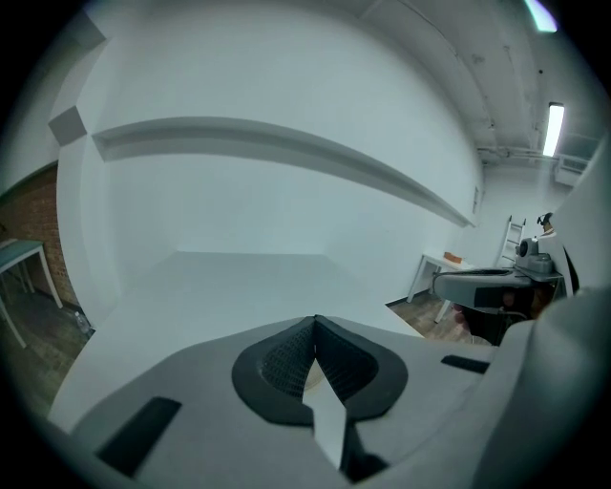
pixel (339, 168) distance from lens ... 35.7 in
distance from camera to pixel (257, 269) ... 27.8 in
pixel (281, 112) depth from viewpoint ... 22.2 in
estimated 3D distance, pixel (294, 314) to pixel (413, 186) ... 59.1 in
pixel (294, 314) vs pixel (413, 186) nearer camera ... pixel (294, 314)
